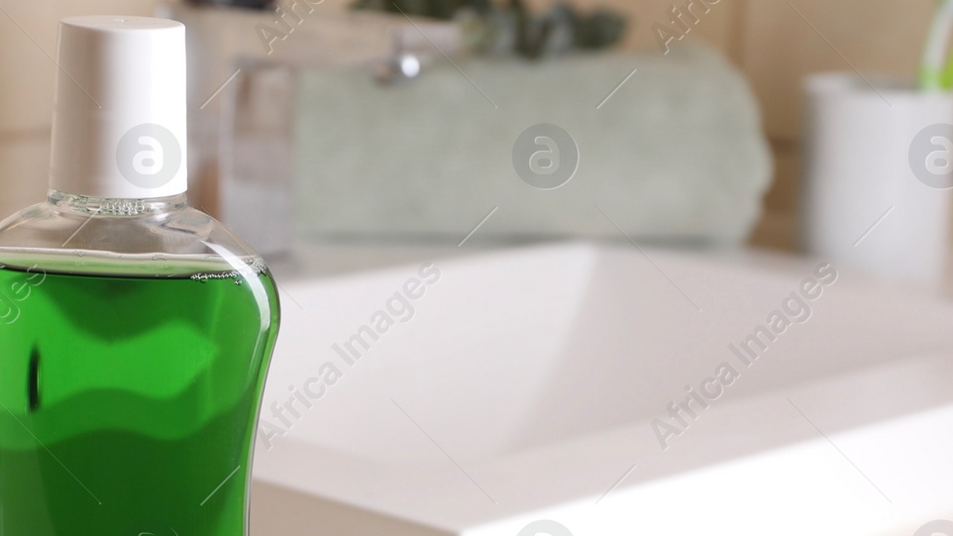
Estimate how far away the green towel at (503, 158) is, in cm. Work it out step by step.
Edges: (296, 143), (770, 146)
Actual size ≈ 22.3 cm
Size in the image = √((770 − 296)² + (146 − 143)²) = 474 px
Focal length ≈ 4110 px
Distance = focal length × actual size / size in the image = 4110 × 22.3 / 474 = 193.4 cm
